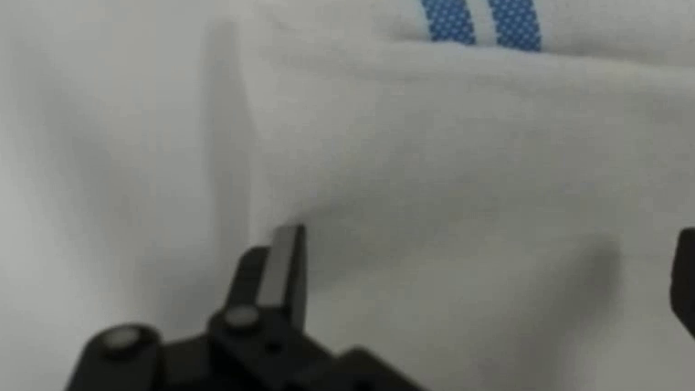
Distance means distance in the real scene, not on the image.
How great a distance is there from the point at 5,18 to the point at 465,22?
0.111 m

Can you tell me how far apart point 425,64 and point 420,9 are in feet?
0.043

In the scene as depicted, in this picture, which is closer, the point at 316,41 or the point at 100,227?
the point at 316,41

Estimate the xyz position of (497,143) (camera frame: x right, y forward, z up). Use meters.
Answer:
(0.037, 0.165, 0.013)

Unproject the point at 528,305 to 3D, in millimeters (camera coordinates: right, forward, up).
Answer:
(49, 180, -30)

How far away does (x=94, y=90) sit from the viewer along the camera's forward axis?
0.558ft

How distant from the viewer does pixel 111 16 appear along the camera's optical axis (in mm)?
164

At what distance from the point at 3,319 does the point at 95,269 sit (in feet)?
0.100

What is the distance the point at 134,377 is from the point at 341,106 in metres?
0.081

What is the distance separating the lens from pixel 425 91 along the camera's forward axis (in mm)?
158

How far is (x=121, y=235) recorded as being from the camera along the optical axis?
0.184 metres

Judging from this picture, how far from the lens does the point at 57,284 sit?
0.188 metres

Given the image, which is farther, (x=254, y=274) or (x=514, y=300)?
(x=514, y=300)

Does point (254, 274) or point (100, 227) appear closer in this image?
point (254, 274)

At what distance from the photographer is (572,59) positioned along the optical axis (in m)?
0.160

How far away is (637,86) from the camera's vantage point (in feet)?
0.532

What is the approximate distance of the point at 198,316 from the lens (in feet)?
0.637

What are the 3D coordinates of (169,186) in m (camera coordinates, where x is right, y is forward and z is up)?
(-0.047, 0.180, 0.002)

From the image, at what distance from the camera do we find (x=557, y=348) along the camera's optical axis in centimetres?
18.4

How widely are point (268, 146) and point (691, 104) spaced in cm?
10.5

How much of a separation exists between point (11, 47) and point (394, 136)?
96mm
